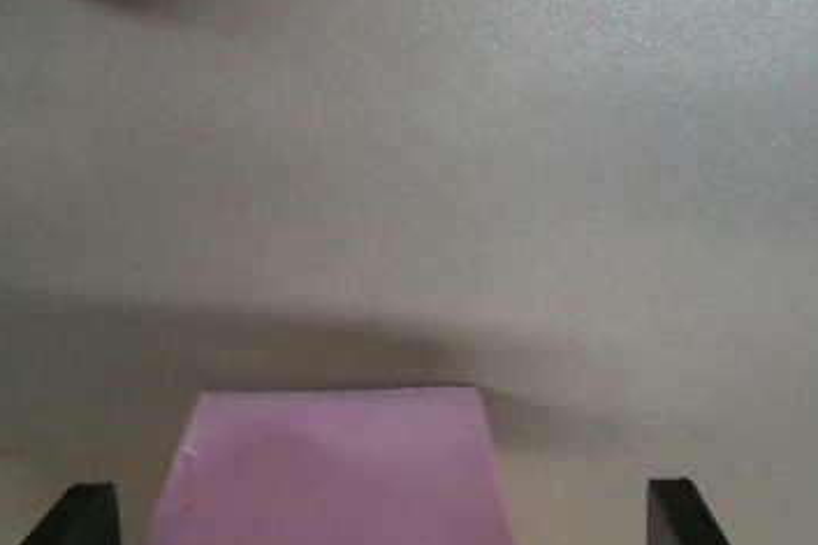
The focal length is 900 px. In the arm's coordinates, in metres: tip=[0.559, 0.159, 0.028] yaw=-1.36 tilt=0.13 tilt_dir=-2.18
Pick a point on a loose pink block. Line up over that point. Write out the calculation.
Loose pink block: at (334, 539)
Where the gripper would land: (384, 495)
Error right in the image ≈ -0.008 m
Error up in the image ≈ 0.005 m (as if seen from straight overhead; perspective puts the point's pixel below the landing spot)
Image right, in the arm's axes = (cos(yaw), sin(yaw)) = (cos(-1.36), sin(-1.36)) = (0.209, -0.978)
Image up, in the arm's axes = (-sin(yaw), cos(yaw)) = (0.978, 0.209)
Move = error right * image right + error up * image up = -0.008 * (0.209, -0.978) + 0.005 * (0.978, 0.209) = (0.003, 0.009) m
New position = tip + move = (0.559, 0.159) + (0.003, 0.009) = (0.562, 0.168) m
Length of the move = sqrt(0.003^2 + 0.009^2) = 0.009 m
Already lined up (within 0.02 m)? 0.009 < 0.02, so yes
